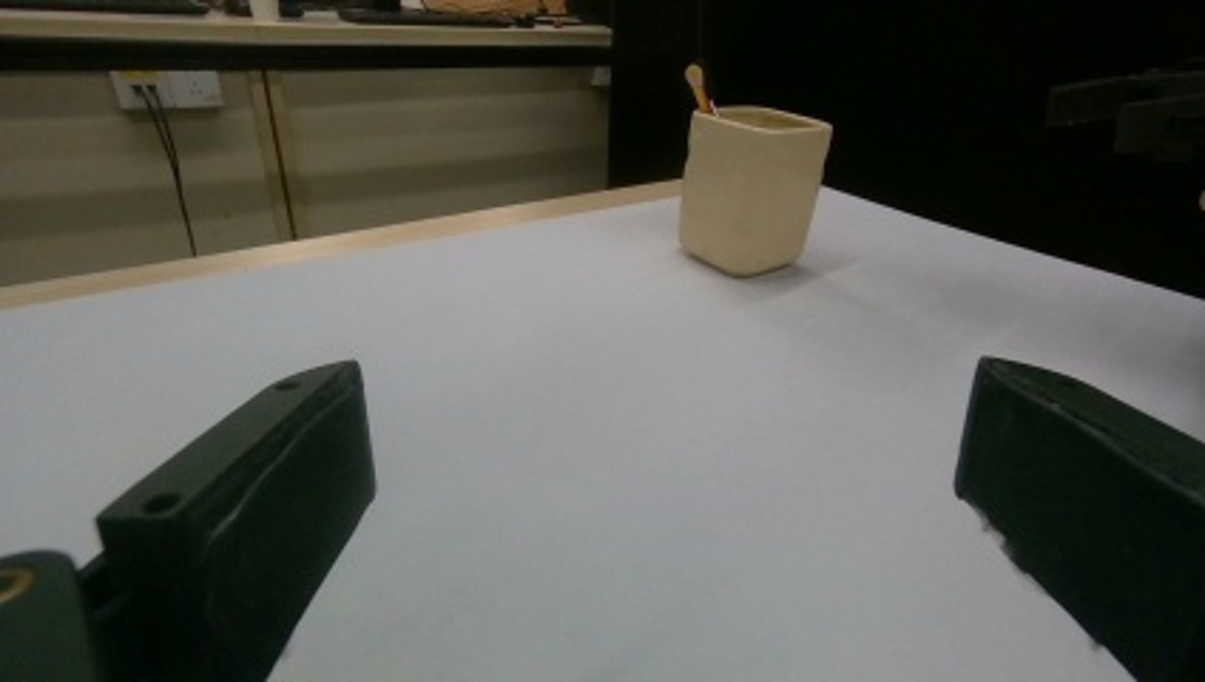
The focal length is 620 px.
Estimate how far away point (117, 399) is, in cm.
29.0
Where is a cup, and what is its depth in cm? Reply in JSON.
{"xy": [760, 149], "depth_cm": 41.5}
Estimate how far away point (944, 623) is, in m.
0.216
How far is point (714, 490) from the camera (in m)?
0.267
